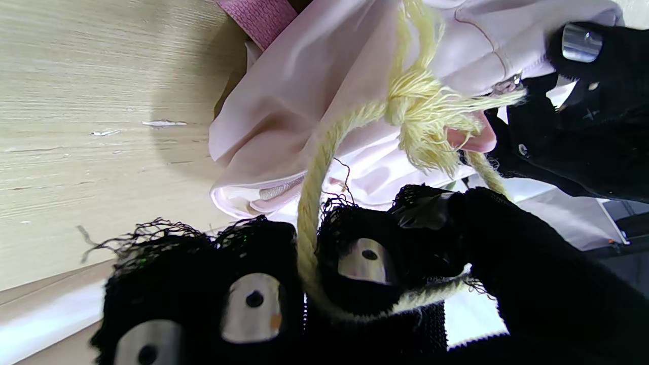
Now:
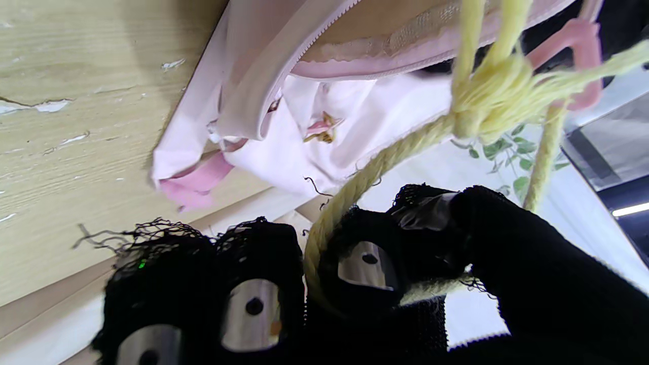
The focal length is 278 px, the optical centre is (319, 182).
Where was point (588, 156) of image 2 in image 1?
hidden
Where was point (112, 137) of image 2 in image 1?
[22, 187]
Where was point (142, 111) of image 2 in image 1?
[62, 167]
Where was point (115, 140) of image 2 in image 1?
[25, 189]
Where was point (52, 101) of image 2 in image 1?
out of view
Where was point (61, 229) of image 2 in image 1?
out of view
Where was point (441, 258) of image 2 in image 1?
on the gripper
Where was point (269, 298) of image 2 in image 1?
on the gripper
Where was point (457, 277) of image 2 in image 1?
on the gripper
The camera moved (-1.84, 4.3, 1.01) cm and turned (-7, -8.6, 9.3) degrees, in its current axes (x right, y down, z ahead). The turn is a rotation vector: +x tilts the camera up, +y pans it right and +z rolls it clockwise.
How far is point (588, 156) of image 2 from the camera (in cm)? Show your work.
Same point in image 1: hidden, so can't triangulate
Estimated depth ≈ 251.2 cm
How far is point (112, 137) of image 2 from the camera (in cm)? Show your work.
Same point in image 1: (22, 187)
Lens distortion: too large to triangulate
Estimated depth ≈ 20.4 cm
